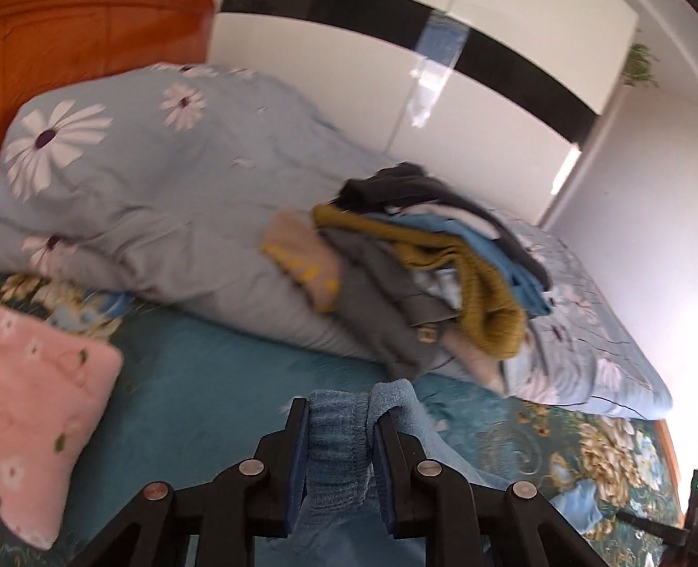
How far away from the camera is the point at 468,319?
41.2cm

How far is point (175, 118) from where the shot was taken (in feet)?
1.899

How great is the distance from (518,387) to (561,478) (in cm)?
19.3

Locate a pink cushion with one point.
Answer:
[16,415]

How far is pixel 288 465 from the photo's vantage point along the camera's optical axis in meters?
0.073

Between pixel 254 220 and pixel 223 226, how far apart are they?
6.7cm

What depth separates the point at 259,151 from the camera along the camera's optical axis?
0.832 meters

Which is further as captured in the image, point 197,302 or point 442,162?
point 442,162

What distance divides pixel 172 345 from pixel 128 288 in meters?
0.121

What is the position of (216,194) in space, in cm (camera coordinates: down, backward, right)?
(-19.7, -62.5, -28.0)

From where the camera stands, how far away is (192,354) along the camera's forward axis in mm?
356

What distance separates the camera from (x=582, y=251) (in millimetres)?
1736

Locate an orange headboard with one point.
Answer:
(21, 44)

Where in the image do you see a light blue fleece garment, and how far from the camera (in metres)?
(337,440), 0.106 metres

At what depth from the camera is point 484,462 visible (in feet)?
1.220

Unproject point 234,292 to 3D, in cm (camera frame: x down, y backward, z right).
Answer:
(1.0, -40.2, -15.0)

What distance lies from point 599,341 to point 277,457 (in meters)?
0.952

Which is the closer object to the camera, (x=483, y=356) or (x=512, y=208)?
(x=483, y=356)

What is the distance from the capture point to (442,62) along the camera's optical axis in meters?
1.293

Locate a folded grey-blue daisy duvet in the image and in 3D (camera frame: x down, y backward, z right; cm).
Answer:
(150, 178), at (-21.5, -50.5, -37.7)
